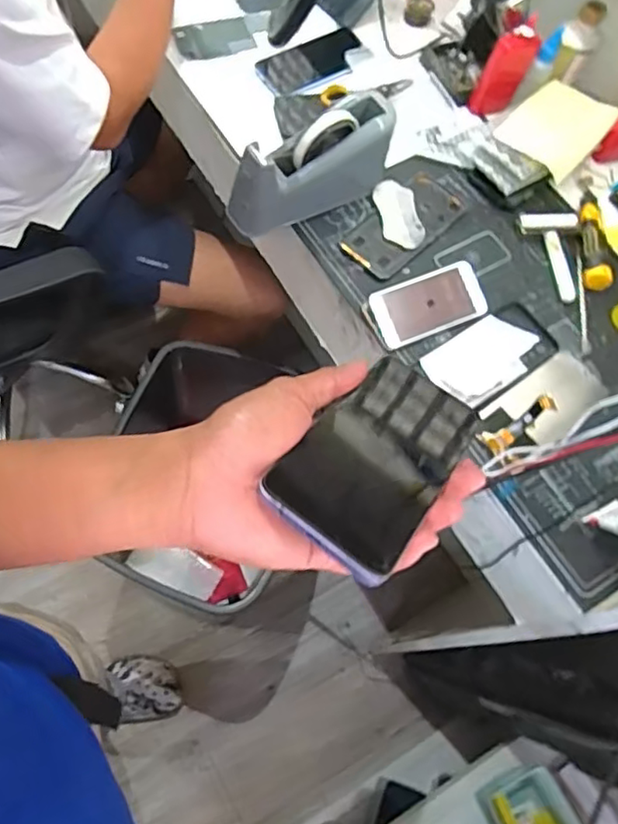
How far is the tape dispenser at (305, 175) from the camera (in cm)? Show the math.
Opposite edges: (226, 210), (395, 125)
True size ≈ 22.5 cm
Apparent size = sqrt((395 - 226)^2 + (210 - 125)^2) = 189 px
Focal length ≈ 620 px
Depth = focal length * true size / apparent size = 620 * 22.5 / 189 = 73.8 cm
